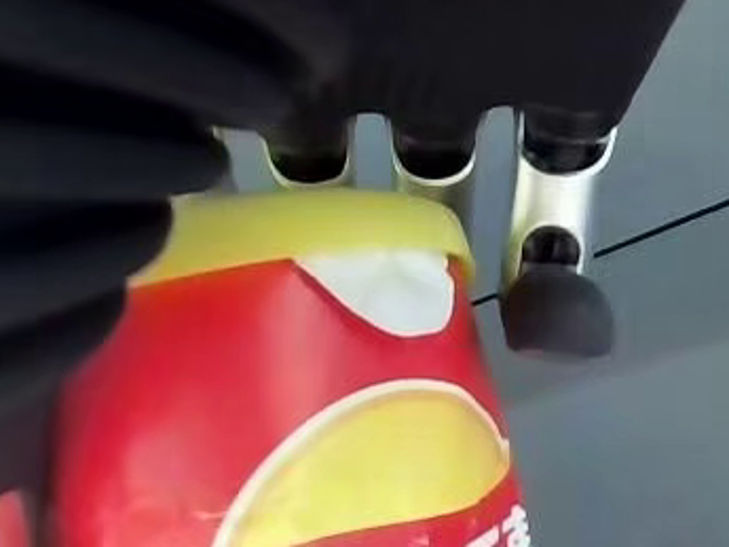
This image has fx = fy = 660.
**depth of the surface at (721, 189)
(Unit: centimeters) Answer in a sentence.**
Along the camera's viewing axis, the surface at (721, 189) is 21.4 cm out.

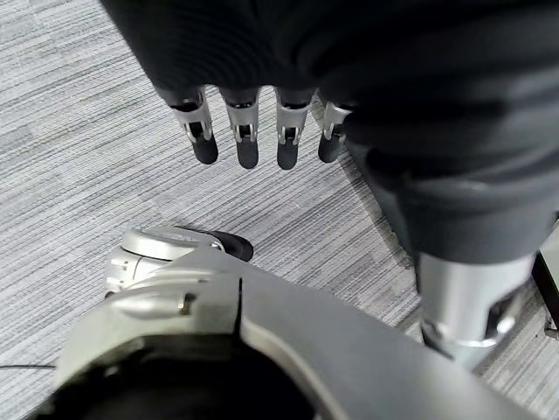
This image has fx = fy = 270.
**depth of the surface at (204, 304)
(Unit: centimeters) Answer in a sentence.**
Along the camera's viewing axis, the surface at (204, 304) is 8.4 cm out.

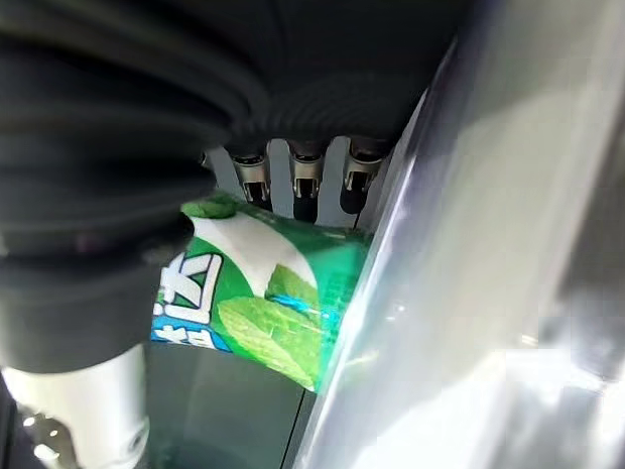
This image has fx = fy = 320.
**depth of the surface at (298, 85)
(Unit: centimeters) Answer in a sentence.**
Along the camera's viewing axis, the surface at (298, 85) is 6.6 cm out.

